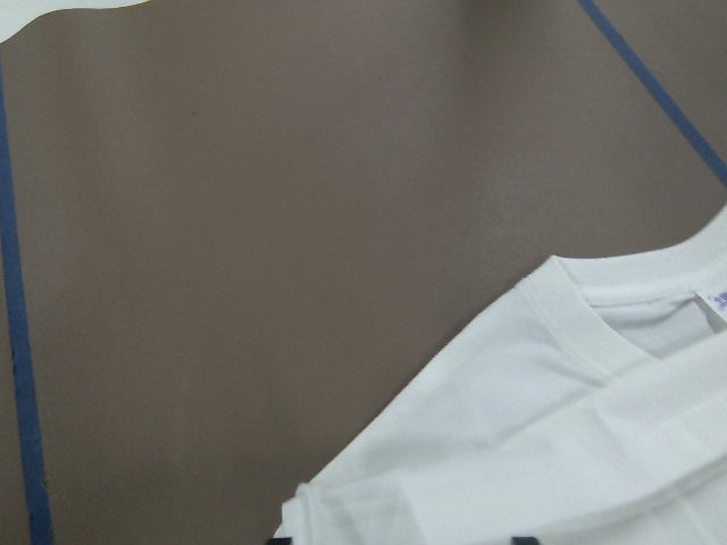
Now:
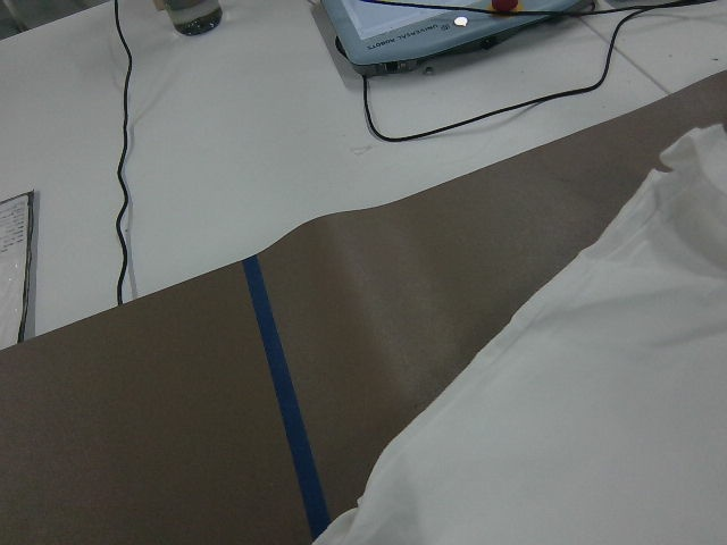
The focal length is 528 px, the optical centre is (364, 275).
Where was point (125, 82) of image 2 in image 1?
out of view
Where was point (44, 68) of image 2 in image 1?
out of view
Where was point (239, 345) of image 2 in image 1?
out of view
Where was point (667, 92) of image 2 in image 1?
out of view
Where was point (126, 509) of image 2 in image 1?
out of view
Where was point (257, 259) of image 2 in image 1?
out of view
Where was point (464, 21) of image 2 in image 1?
out of view
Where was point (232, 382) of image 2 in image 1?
out of view
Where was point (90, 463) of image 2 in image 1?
out of view
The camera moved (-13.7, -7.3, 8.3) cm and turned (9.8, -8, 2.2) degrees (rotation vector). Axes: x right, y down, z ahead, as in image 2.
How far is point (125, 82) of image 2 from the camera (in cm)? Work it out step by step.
In image 1: out of view, so can't triangulate
Estimated depth ≈ 68.0 cm
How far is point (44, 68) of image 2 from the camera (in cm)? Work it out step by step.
In image 1: out of view, so can't triangulate
Estimated depth ≈ 73.6 cm
